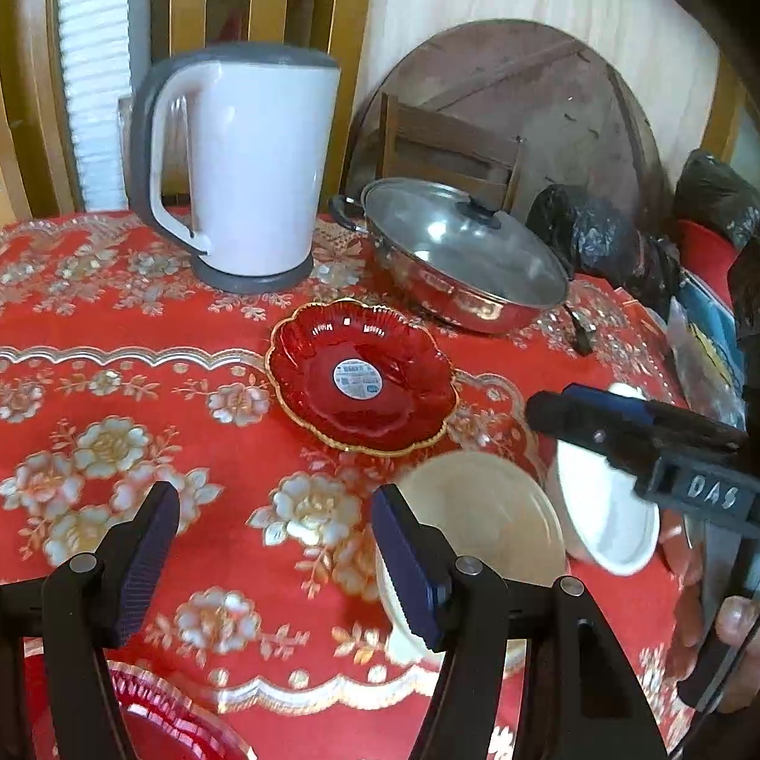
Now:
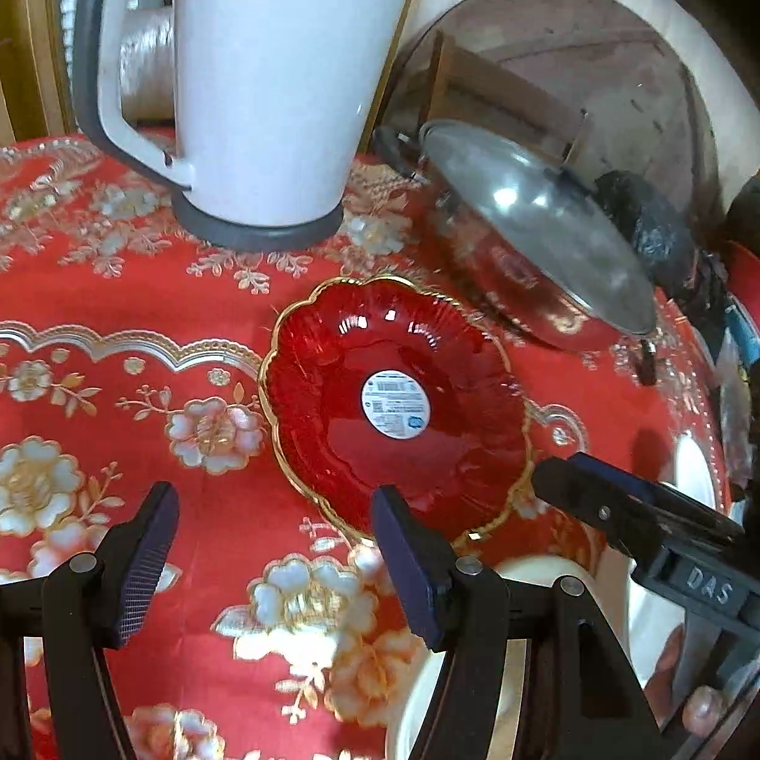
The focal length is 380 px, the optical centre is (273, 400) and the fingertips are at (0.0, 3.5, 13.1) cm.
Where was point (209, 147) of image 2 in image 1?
[218, 223]
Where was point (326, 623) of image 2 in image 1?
[325, 516]
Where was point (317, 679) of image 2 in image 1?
[325, 558]
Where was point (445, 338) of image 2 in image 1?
[388, 333]
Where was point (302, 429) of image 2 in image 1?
[297, 396]
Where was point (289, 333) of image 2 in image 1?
[280, 339]
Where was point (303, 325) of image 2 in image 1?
[289, 333]
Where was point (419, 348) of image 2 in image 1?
[370, 342]
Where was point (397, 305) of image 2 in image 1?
[351, 315]
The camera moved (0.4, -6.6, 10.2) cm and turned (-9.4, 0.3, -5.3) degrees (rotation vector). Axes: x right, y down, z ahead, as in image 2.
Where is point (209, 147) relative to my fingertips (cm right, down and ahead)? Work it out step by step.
Match in image 1: (218, 223)
Lens distortion: too large to triangulate
Depth ≈ 19.3 cm
Right of the camera ≈ -3.9 cm
Down from the camera ≈ -15.5 cm
Offset = (right, down, depth) - fingertips = (-3.9, -15.5, 19.3) - (0.0, 3.5, 13.1) = (-3.9, -19.0, 6.2) cm
Between the fingers? no
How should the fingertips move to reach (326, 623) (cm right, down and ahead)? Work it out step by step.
Match in image 1: (325, 516)
Lens distortion: too large to triangulate
Depth ≈ 15.8 cm
Right of the camera ≈ 2.5 cm
Down from the camera ≈ 10.7 cm
Offset = (right, down, depth) - fingertips = (2.5, 10.7, 15.8) - (0.0, 3.5, 13.1) = (2.5, 7.2, 2.7) cm
Between the fingers? no
